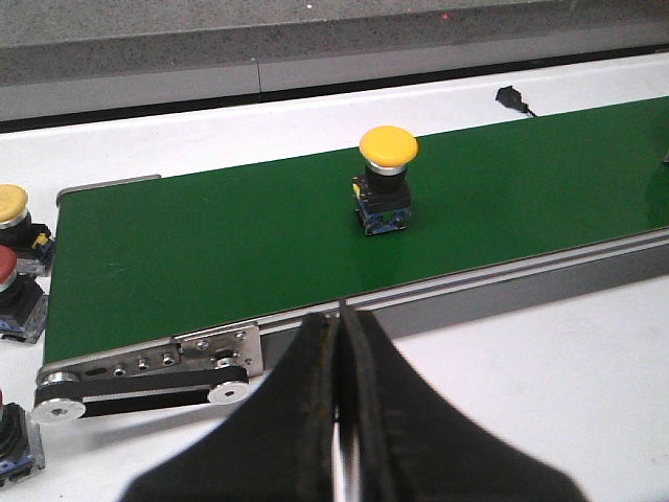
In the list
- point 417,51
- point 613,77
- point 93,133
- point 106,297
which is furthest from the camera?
point 613,77

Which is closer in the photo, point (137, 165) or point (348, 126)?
point (137, 165)

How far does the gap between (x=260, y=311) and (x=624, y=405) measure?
0.871 ft

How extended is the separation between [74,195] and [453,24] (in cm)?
43.1

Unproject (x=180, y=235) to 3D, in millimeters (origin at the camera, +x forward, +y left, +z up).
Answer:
(375, 113, -6)

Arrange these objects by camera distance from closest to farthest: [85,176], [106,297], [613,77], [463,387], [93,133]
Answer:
[106,297], [463,387], [85,176], [93,133], [613,77]

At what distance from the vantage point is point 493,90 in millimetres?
629

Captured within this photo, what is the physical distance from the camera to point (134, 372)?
1.042 ft

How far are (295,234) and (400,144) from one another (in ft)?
0.346

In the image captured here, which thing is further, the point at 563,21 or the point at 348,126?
the point at 563,21

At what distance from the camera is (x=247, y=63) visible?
0.564 metres

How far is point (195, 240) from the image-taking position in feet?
1.221

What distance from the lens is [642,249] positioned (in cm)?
40.1

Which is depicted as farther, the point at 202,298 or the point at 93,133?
the point at 93,133

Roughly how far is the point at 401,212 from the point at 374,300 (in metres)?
0.066

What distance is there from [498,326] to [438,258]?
8.9 cm

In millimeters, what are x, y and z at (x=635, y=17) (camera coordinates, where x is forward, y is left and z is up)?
(636, -369, 259)

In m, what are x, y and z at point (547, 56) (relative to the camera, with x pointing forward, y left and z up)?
(0.660, -0.271, 0.218)

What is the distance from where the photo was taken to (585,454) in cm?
34.3

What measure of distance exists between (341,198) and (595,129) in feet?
0.811

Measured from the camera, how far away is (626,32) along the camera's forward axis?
2.165 feet

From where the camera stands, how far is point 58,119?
565 mm

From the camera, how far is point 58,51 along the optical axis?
50.5 centimetres
